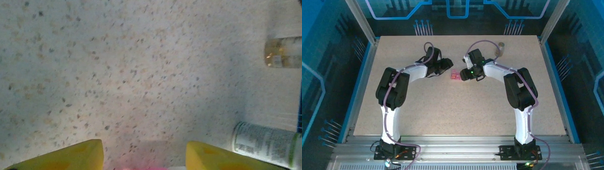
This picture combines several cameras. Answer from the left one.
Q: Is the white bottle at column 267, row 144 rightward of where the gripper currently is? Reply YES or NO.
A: YES
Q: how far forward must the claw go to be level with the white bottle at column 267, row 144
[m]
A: 0.104 m
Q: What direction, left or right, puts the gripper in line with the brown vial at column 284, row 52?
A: right
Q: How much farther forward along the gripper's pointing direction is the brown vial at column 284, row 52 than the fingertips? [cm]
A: 22.8 cm
